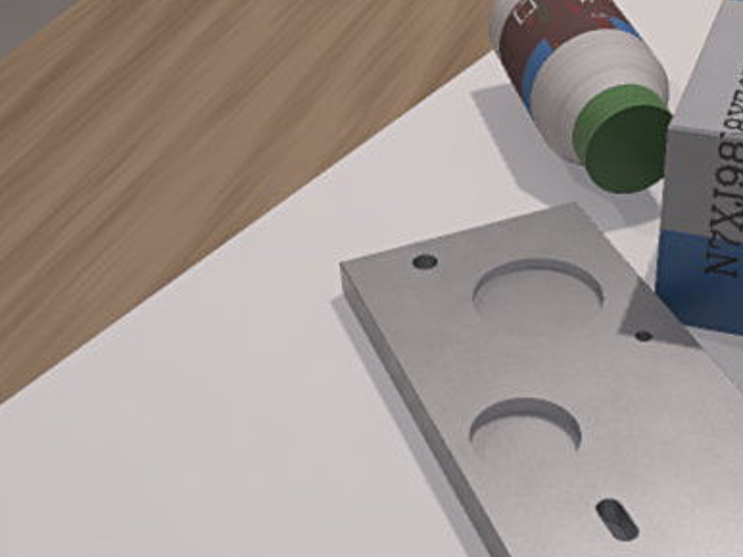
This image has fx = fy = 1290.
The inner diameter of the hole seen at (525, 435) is 3 cm.
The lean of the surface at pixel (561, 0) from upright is 78°.
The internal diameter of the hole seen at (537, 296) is 3 cm.
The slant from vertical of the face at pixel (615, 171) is 0°.
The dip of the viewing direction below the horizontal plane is 37°.
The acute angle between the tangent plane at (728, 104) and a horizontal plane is 0°.
